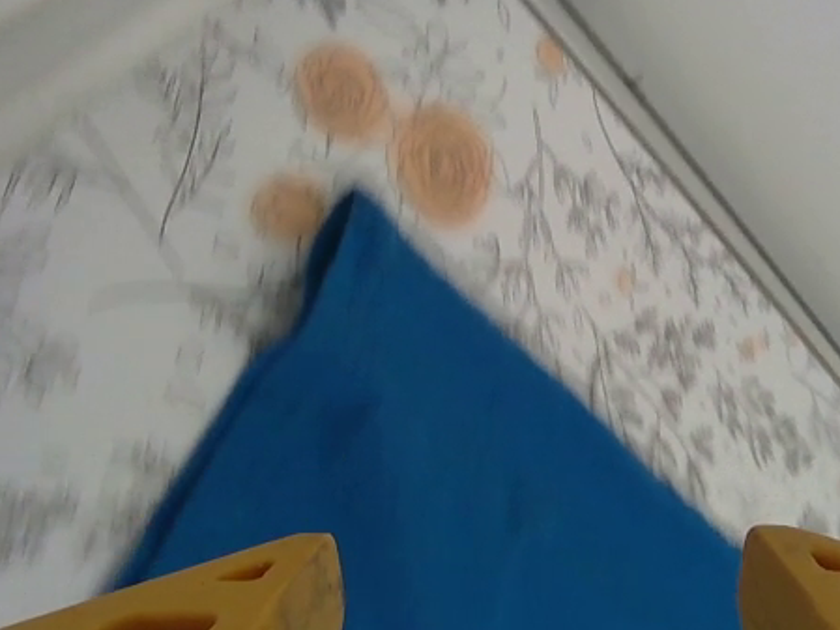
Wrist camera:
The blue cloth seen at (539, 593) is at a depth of 11 inches.
